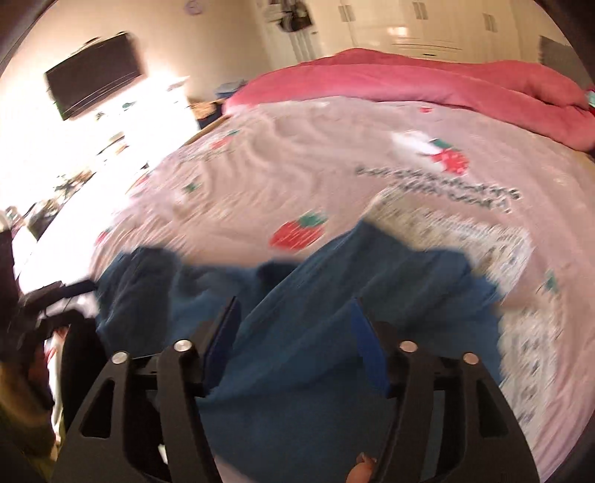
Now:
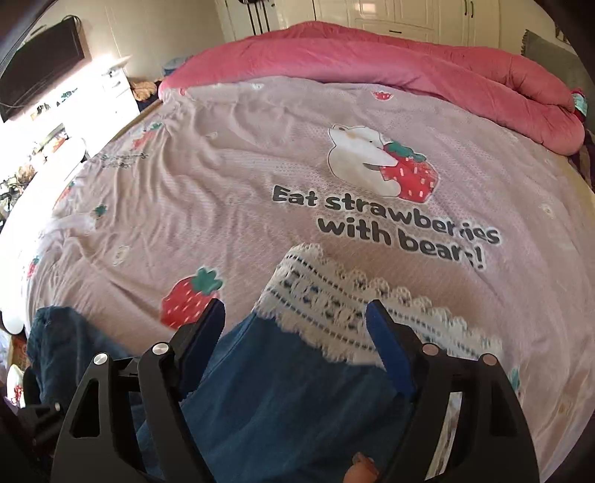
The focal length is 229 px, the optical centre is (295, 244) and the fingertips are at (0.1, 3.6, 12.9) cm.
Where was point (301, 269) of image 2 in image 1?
[386, 202]
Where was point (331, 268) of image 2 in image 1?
[407, 203]
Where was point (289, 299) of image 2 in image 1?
[382, 217]
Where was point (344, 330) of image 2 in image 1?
[420, 237]
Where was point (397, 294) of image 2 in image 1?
[451, 219]
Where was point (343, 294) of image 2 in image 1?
[416, 217]
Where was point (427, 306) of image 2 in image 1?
[475, 222]
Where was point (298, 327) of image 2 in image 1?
[390, 232]
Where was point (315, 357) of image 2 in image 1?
[404, 248]
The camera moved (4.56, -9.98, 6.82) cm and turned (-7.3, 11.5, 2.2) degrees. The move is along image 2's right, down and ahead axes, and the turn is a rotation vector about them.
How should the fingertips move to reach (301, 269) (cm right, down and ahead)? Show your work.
Same point in image 1: (386, 202)
Lens distortion: small
Corrected for the turn = (386, 202) rotated by (7.3, -11.5, -2.2) degrees = (336, 172)
Shift in y = 172 - 269 = -97 px
Pixels from centre = 172 - 244 = -72 px
Depth = (focal length · move down - pixels from centre · move ahead) / shift = (229 · (-9.98) - (-72) · 6.82) / (-97) = (-2285.42 - (-491.04)) / (-97) = -1794.38 / (-97) = 18.5 cm
Right of the camera = (x - centre x) · depth / focal length = (301 - 295) · 18.5 / 229 = 0.5 cm
Down from the camera = (y - centre y) · depth / focal length = (269 - 244) · 18.5 / 229 = 2.0 cm
Offset = (right, down, depth) - fingertips = (0.5, 2.0, 18.5) - (0.1, 3.6, 12.9) = (0.4, -1.6, 5.6) cm
Between the fingers? no
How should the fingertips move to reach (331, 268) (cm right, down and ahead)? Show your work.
Same point in image 1: (407, 203)
Lens distortion: noticeable, but triangulation still works here
Corrected for the turn = (407, 203) rotated by (7.3, -11.5, -2.2) degrees = (355, 173)
Shift in y = 173 - 268 = -95 px
Pixels from centre = 173 - 244 = -71 px
Depth = (focal length · move down - pixels from centre · move ahead) / shift = (229 · (-9.98) - (-71) · 6.82) / (-95) = (-2285.42 - (-484.22)) / (-95) = -1801.2 / (-95) = 19.0 cm
Right of the camera = (x - centre x) · depth / focal length = (331 - 295) · 19.0 / 229 = 3.0 cm
Down from the camera = (y - centre y) · depth / focal length = (268 - 244) · 19.0 / 229 = 2.0 cm
Offset = (right, down, depth) - fingertips = (3.0, 2.0, 19.0) - (0.1, 3.6, 12.9) = (2.9, -1.6, 6.1) cm
Between the fingers? no
